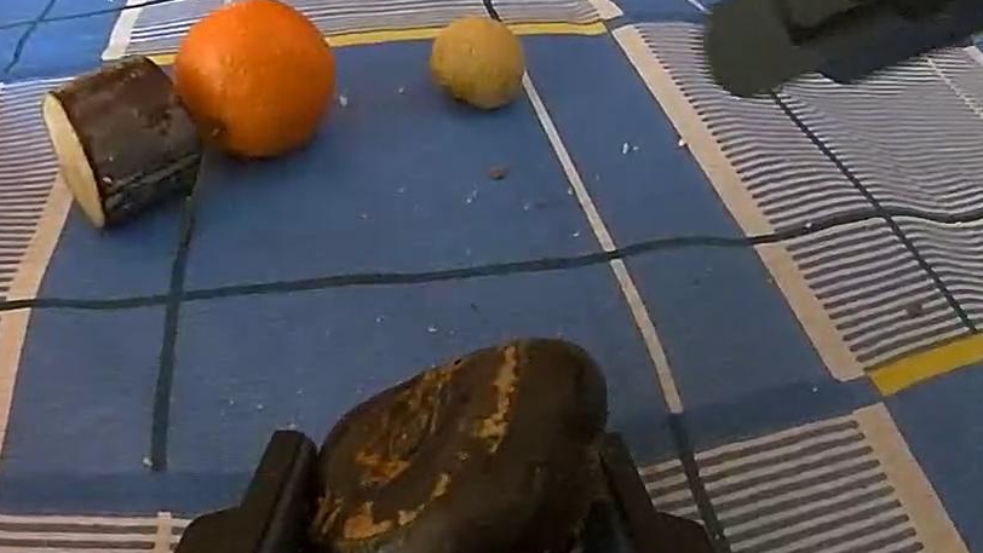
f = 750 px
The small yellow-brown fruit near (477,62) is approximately 2.7 cm in width.
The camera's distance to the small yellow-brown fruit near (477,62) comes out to 19.9 cm.
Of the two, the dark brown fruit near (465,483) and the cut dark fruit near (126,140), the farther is the cut dark fruit.
